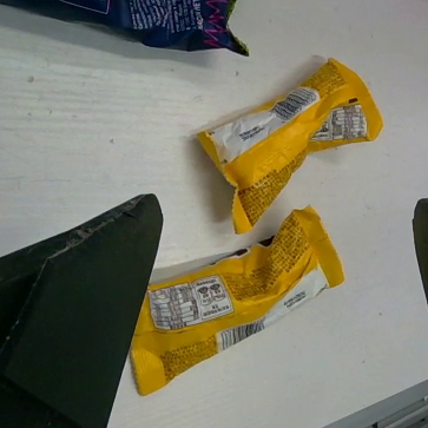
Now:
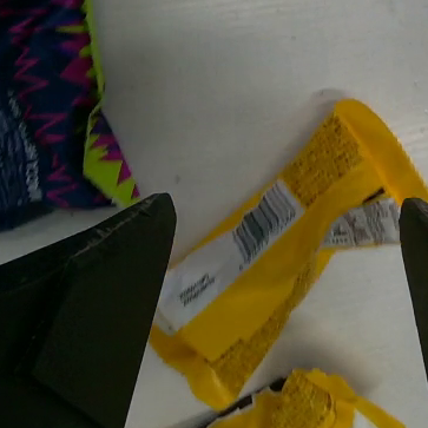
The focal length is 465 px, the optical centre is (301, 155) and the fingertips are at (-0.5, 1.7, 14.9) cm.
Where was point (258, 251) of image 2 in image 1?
[293, 115]
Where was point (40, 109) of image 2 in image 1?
out of view
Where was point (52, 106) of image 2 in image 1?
out of view
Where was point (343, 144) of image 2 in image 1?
[337, 73]
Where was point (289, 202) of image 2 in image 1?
[312, 93]
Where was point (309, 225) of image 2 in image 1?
[321, 107]
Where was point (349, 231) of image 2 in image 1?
[331, 127]
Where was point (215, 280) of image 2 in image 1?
[264, 128]
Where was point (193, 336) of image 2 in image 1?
[245, 163]
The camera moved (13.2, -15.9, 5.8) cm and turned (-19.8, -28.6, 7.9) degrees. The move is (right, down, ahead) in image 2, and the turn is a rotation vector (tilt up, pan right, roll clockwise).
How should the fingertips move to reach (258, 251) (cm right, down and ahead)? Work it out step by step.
In image 1: (293, 115)
Lens distortion: small
Corrected for the turn = (293, 115) rotated by (19.8, 28.6, -7.9) degrees = (539, -97)
Shift in y = -97 - 251 = -348 px
Pixels from centre = -97 - 155 = -252 px
Depth = (focal length * move down - pixels from centre * move ahead) / shift = (465 * (-15.9) - (-252) * 5.8) / (-348) = (-7393.5 - (-1461.6)) / (-348) = -5931.9 / (-348) = 17.0 cm
Right of the camera = (x - centre x) * depth / focal length = (258 - 301) * 17.0 / 465 = -1.6 cm
Down from the camera = (y - centre y) * depth / focal length = (251 - 155) * 17.0 / 465 = 3.5 cm
Offset = (right, down, depth) - fingertips = (-1.6, 3.5, 17.0) - (-0.5, 1.7, 14.9) = (-1.1, 1.8, 2.1) cm
Is that point where the fingertips would close? no
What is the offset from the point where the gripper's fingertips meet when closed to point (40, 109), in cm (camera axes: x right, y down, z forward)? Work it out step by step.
In image 1: out of view, so can't triangulate
Depth: about 14.4 cm
Right of the camera = (x - centre x) * depth / focal length = (40 - 301) * 14.4 / 465 = -8.1 cm
Down from the camera = (y - centre y) * depth / focal length = (109 - 155) * 14.4 / 465 = -1.4 cm
Offset = (right, down, depth) - fingertips = (-8.1, -1.4, 14.4) - (-0.5, 1.7, 14.9) = (-7.6, -3.1, -0.5) cm
Is that point where the fingertips would close? no
